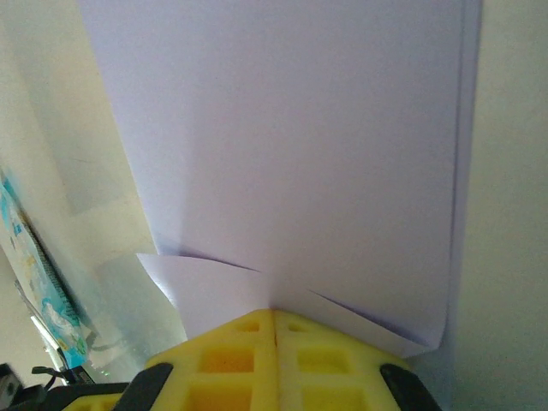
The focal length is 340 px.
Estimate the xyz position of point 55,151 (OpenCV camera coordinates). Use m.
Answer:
(-0.109, -0.027, 0.167)

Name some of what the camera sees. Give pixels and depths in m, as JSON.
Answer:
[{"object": "paper", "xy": [291, 145], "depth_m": 0.068}]

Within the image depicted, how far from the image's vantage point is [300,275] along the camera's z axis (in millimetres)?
80

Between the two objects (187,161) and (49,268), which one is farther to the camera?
(49,268)

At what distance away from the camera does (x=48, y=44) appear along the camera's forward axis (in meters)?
0.125

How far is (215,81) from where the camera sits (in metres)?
0.075

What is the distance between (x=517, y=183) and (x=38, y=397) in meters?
0.228

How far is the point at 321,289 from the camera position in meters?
0.077

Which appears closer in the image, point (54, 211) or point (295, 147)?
point (295, 147)

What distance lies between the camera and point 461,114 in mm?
46

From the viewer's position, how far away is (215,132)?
3.20 inches

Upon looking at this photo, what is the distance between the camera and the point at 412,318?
64 mm

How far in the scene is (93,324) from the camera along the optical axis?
0.265 m

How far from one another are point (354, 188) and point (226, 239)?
0.146 ft

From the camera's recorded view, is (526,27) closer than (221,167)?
Yes

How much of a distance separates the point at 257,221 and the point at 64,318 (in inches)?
10.22

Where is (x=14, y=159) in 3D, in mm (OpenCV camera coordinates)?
(-181, -32, 233)

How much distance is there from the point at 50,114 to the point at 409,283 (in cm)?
16.5
